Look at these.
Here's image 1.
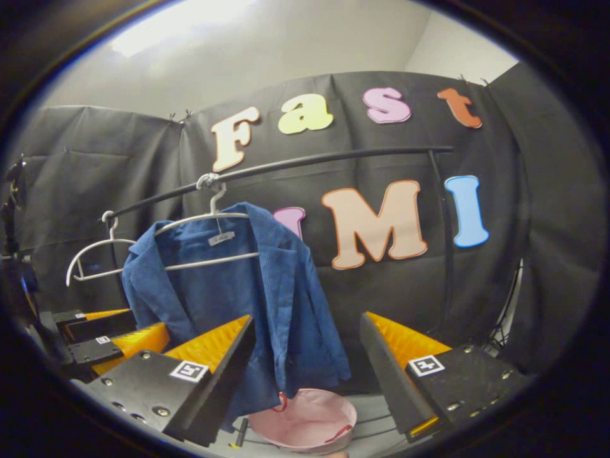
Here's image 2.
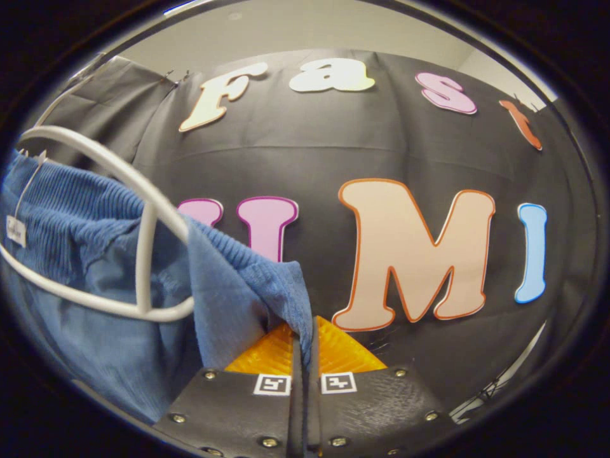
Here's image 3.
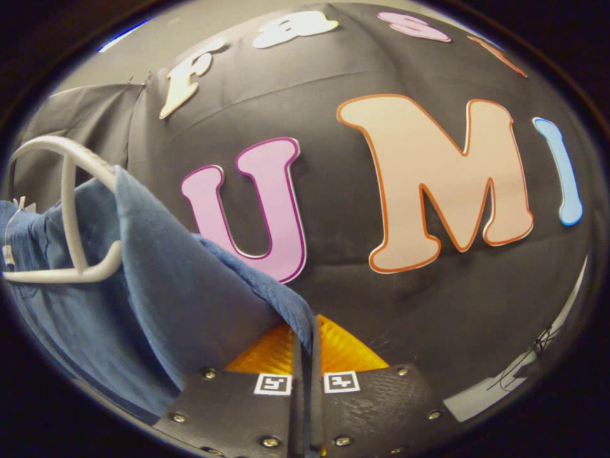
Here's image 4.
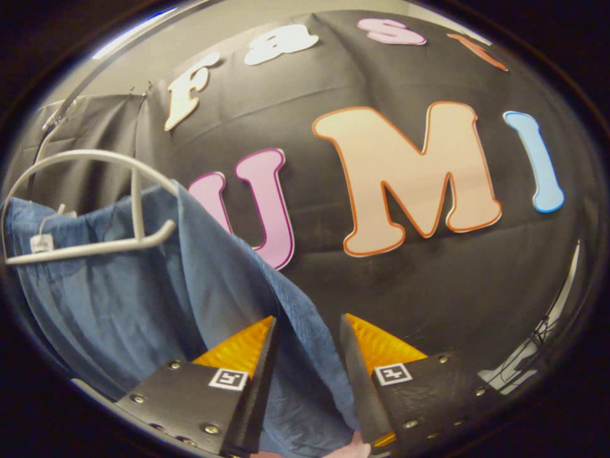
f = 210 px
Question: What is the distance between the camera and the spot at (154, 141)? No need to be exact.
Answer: 51 cm.

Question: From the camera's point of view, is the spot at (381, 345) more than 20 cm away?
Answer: No.

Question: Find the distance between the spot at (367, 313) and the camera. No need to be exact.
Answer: 40 cm.

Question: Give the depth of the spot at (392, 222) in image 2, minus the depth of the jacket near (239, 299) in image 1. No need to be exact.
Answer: -8 cm.

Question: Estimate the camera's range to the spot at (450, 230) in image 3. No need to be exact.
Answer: 24 cm.

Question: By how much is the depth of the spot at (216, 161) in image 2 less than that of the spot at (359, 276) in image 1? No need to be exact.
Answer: 29 cm.

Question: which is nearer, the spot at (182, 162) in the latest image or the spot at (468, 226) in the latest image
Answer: The spot at (468, 226) in the latest image.

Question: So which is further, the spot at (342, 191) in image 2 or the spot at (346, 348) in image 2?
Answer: The spot at (342, 191) in image 2.

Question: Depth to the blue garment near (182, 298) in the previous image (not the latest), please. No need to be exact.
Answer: 8 cm.

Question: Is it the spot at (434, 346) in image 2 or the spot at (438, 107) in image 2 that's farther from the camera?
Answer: The spot at (438, 107) in image 2.

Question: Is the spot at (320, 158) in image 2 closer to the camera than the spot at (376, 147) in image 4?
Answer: No.

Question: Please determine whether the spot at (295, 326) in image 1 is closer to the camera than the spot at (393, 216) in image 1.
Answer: Yes.

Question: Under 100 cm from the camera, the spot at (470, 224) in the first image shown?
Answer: Yes.

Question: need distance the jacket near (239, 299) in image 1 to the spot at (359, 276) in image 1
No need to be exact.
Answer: 46 cm.

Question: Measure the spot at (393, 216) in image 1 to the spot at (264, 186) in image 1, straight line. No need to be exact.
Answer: 50 cm.

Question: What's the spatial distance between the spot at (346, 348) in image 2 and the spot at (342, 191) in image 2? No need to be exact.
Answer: 28 cm.

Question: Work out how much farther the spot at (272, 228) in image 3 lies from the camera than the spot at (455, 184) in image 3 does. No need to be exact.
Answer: 11 cm.

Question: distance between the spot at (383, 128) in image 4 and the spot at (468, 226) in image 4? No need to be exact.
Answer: 26 cm.

